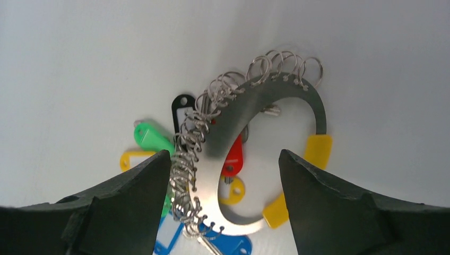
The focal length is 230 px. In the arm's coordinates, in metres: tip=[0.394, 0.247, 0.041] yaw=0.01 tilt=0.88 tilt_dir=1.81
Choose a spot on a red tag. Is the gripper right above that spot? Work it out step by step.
Red tag: at (233, 164)
Where the gripper would land: (233, 148)
Error right in the image ≈ 0.000 m
Error up in the image ≈ -0.013 m
Image right, in the arm's axes = (cos(yaw), sin(yaw)) = (cos(0.01), sin(0.01)) = (1.000, 0.010)
Image up, in the arm's axes = (-sin(yaw), cos(yaw)) = (-0.010, 1.000)
Move = error right × image right + error up × image up = 0.000 × (1.000, 0.010) + (-0.013) × (-0.010, 1.000) = (0.000, -0.013) m
Target = tip + move = (0.394, 0.247) + (0.000, -0.013) = (0.394, 0.234) m
Length of the move = √(0.000² + (-0.013)²) = 0.013 m
Lined up (within 0.02 m)? 0.013 < 0.02, so yes
